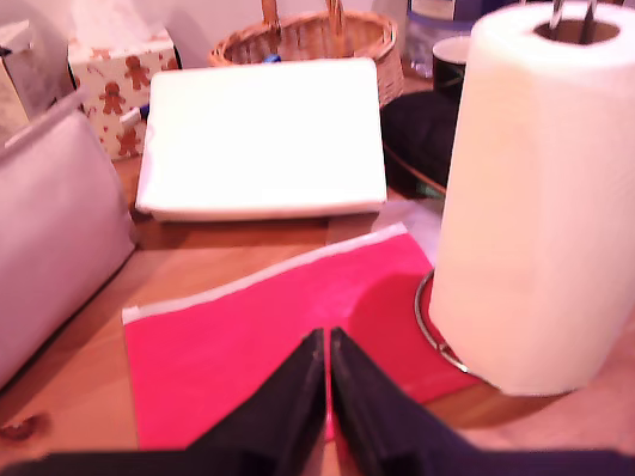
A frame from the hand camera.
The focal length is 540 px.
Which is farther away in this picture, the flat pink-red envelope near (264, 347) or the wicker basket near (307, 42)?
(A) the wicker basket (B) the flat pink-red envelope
A

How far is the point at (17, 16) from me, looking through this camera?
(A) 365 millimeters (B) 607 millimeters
B

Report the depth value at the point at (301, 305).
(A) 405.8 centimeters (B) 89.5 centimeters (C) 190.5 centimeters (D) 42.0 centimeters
D

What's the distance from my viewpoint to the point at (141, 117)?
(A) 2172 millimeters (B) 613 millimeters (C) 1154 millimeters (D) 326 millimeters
B

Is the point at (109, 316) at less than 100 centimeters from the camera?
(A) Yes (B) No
A

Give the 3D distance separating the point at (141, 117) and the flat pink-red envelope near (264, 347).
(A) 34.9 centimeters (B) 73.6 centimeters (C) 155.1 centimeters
A

